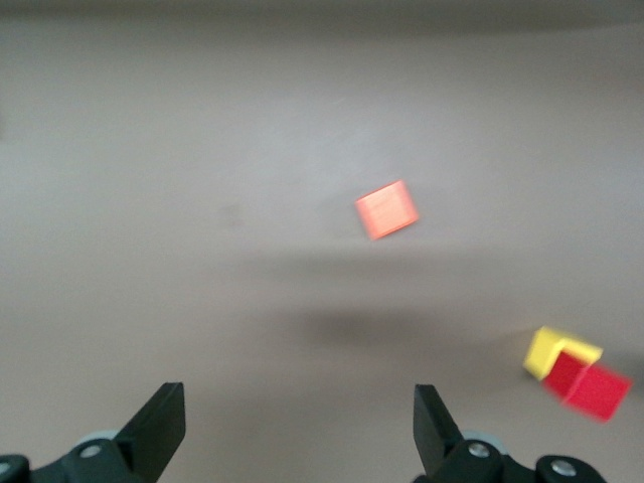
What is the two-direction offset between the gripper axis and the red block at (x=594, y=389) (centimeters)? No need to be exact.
28 cm right, then 10 cm down

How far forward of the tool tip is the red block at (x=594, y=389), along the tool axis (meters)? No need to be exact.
0.22 m

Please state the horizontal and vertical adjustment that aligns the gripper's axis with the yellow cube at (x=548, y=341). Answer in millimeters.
277 mm right, then 78 mm down

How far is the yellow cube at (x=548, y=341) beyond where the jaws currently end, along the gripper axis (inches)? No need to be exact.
12 in

